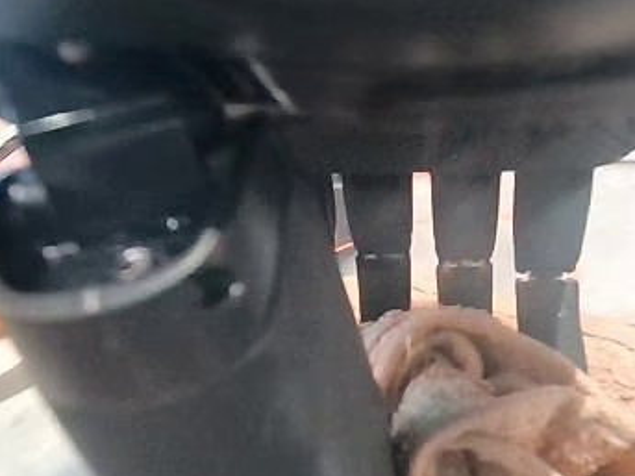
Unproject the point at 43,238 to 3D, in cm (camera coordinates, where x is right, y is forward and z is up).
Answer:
(-2.8, 6.4, 0.0)

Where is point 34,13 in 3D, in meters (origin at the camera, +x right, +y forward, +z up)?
(-0.024, 0.056, 0.019)

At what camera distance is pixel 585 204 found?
0.10 meters

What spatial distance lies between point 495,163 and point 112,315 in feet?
0.15

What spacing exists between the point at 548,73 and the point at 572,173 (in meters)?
0.04

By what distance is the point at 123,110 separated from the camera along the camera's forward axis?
6.0cm

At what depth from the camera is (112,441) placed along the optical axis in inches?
2.53

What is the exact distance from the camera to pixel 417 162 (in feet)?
0.23

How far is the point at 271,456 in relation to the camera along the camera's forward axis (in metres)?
0.07

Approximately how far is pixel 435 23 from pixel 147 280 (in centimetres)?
3.5

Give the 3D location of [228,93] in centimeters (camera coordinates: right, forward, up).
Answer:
(-0.8, 6.2, 1.4)

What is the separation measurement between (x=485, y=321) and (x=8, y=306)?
65 millimetres

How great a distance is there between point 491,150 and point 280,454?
0.04m

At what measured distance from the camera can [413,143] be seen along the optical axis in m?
0.07

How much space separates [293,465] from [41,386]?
0.095 feet

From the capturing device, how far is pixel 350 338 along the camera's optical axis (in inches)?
2.89

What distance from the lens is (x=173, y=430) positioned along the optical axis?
0.06 m

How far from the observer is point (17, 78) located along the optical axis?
0.200 feet
